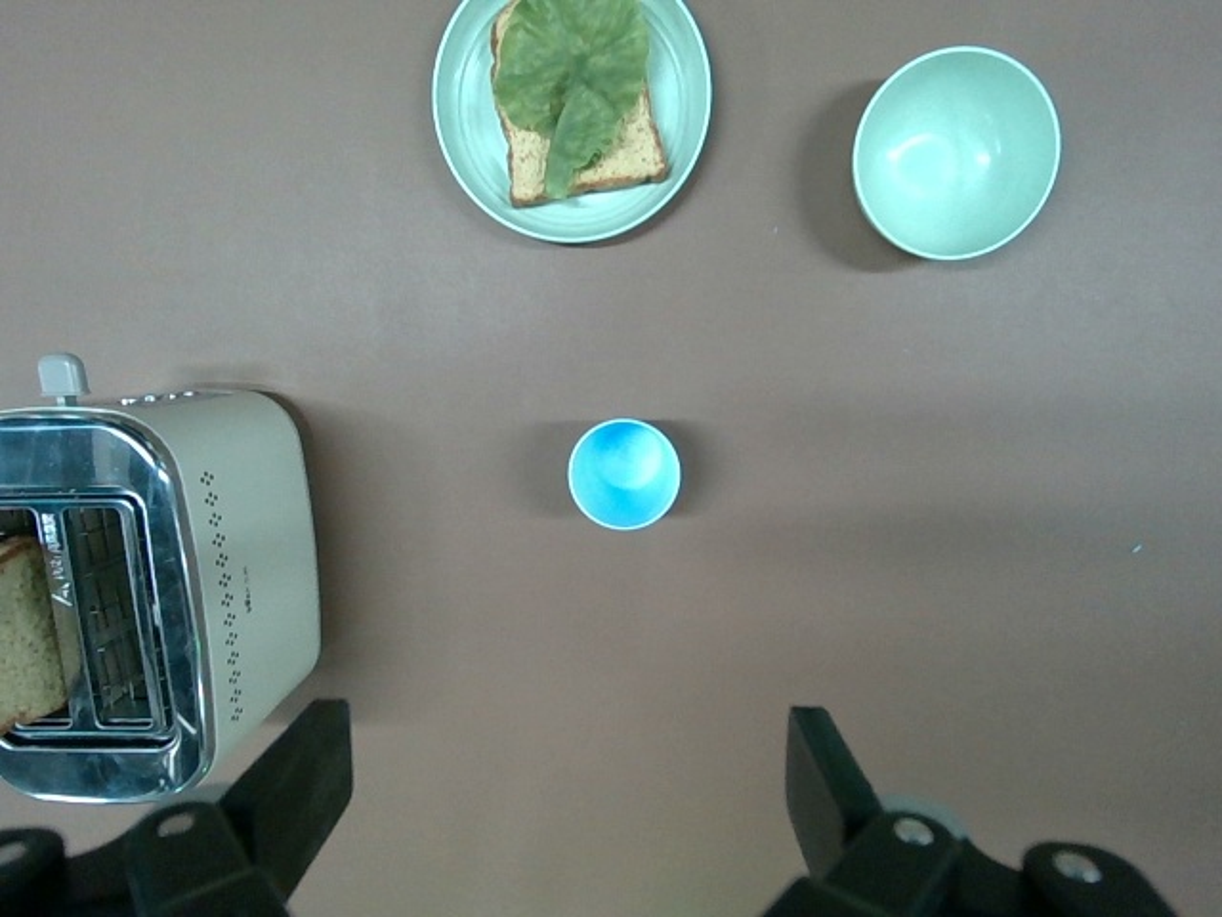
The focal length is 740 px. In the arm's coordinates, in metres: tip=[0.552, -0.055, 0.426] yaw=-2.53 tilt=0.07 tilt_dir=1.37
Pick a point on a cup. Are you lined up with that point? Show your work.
Cup: at (627, 472)
Going straight down, the gripper lands at: (631, 473)
Gap right in the picture ≈ -0.003 m
Gap up in the picture ≈ 0.001 m
Picture right, in the arm's axes = (cos(yaw), sin(yaw)) = (cos(-2.53), sin(-2.53)) = (-0.819, -0.574)
Picture up, in the arm's axes = (-sin(yaw), cos(yaw)) = (0.574, -0.819)
Move = gap right × picture right + gap up × picture up = -0.003 × (-0.819, -0.574) + 0.001 × (0.574, -0.819) = (0.003, 0.001) m
New position = tip + move = (0.552, -0.055) + (0.003, 0.001) = (0.555, -0.054) m
Length of the move = √(0.003² + 0.001²) = 0.003 m
Lined up (within 0.02 m)? 0.003 < 0.02, so yes
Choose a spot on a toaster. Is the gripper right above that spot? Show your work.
Toaster: at (151, 583)
Going straight down, the gripper lands at: (631, 473)
Gap right in the picture ≈ -0.281 m
Gap up in the picture ≈ -0.040 m
Picture right, in the arm's axes = (cos(yaw), sin(yaw)) = (cos(-2.53), sin(-2.53)) = (-0.819, -0.574)
Picture up, in the arm's axes = (-sin(yaw), cos(yaw)) = (0.574, -0.819)
Move = gap right × picture right + gap up × picture up = -0.281 × (-0.819, -0.574) + (-0.040) × (0.574, -0.819) = (0.207, 0.194) m
New position = tip + move = (0.552, -0.055) + (0.207, 0.194) = (0.759, 0.139) m
Length of the move = √(0.207² + 0.194²) = 0.284 m
Lined up (within 0.02 m)? 0.284 ≥ 0.02, so no
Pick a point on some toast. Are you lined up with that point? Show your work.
Toast: at (25, 640)
Going straight down, the gripper lands at: (631, 473)
Gap right in the picture ≈ -0.363 m
Gap up in the picture ≈ -0.075 m
Picture right, in the arm's axes = (cos(yaw), sin(yaw)) = (cos(-2.53), sin(-2.53)) = (-0.819, -0.574)
Picture up, in the arm's axes = (-sin(yaw), cos(yaw)) = (0.574, -0.819)
Move = gap right × picture right + gap up × picture up = -0.363 × (-0.819, -0.574) + (-0.075) × (0.574, -0.819) = (0.254, 0.270) m
New position = tip + move = (0.552, -0.055) + (0.254, 0.270) = (0.806, 0.215) m
Length of the move = √(0.254² + 0.270²) = 0.371 m
Lined up (within 0.02 m)? 0.371 ≥ 0.02, so no
